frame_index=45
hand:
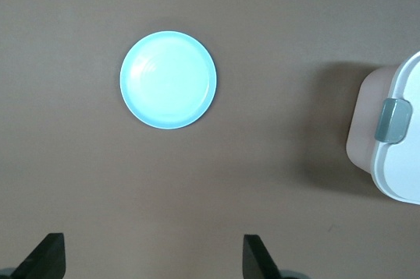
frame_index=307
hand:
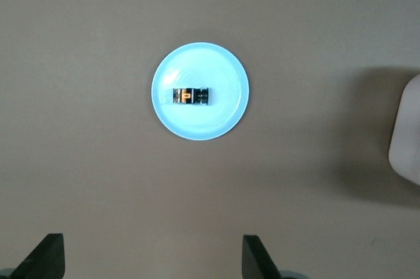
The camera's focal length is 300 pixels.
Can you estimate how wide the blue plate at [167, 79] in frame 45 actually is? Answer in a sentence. The blue plate at [167, 79] in frame 45 measures 7.4 inches across.
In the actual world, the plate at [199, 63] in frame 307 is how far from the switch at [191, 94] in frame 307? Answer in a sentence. The distance of the plate at [199, 63] in frame 307 from the switch at [191, 94] in frame 307 is about 2.7 inches.
